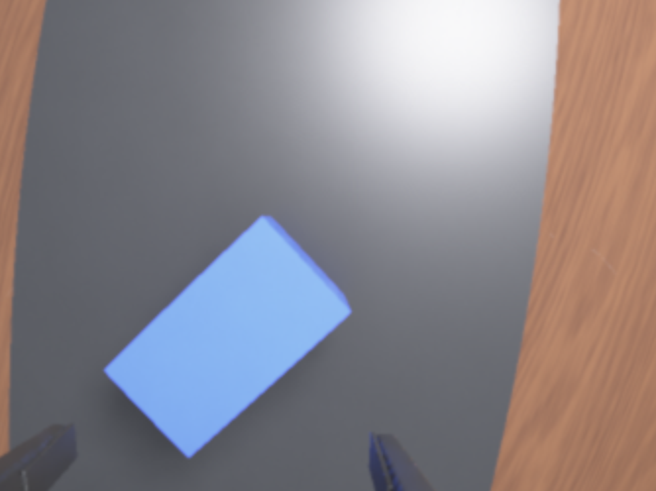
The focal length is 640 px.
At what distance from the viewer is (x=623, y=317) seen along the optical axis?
304 millimetres

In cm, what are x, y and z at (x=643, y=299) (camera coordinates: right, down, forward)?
(16.3, 2.4, 30.4)

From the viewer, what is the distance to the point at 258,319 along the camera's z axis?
24.2 centimetres

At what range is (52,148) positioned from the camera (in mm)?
292

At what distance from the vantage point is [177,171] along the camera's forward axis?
29.4cm

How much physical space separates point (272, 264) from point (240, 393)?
0.052 meters

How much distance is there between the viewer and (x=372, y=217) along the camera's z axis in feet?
0.976

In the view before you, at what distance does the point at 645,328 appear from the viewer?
11.98 inches

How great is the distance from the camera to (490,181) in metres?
0.298

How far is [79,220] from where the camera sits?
29.3 cm

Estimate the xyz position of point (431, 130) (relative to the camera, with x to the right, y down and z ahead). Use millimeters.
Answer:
(48, -54, 297)
